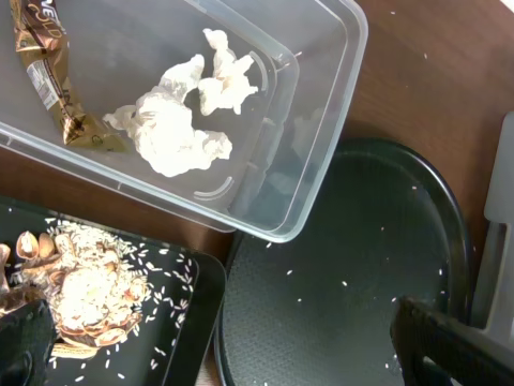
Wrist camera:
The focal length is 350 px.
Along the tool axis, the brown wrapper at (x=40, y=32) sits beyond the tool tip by 18.6 centimeters.
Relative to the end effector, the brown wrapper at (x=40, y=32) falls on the left.
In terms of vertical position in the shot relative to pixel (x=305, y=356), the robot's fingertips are further up.
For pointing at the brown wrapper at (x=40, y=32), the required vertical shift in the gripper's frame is up.
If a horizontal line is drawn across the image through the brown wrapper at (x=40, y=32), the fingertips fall below it.
